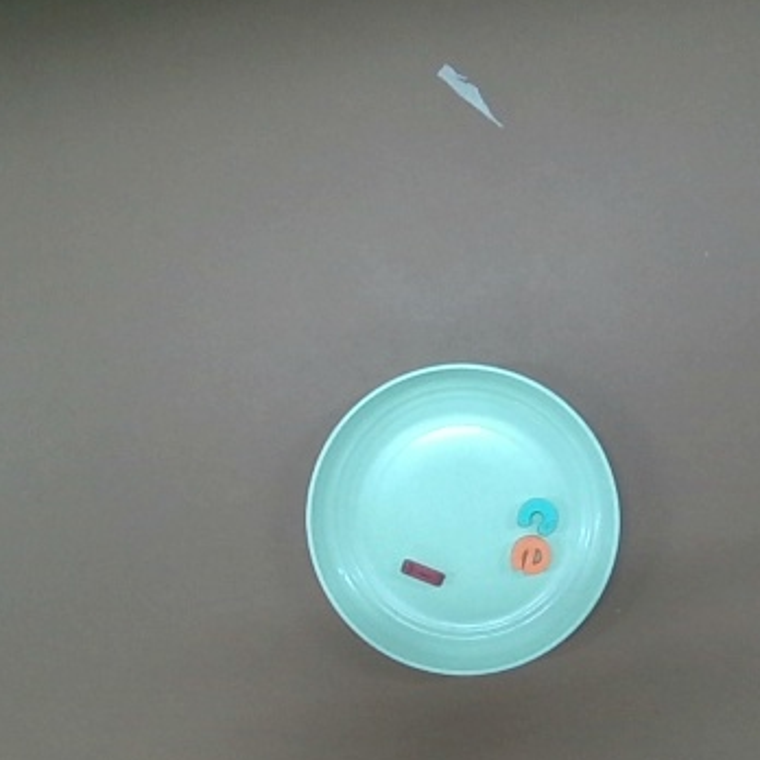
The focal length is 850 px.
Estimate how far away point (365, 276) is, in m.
0.55
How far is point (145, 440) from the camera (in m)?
0.56
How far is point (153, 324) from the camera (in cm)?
56.0
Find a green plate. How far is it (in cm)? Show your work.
Location: (429, 470)
Edge pixels: (306, 519), (619, 519)
Size in the image = 619 − 306 = 313 px
Real size ≈ 19.8 cm
Distance = focal length × real size ÷ size in the image = 850 × 19.8 ÷ 313 = 53.8 cm
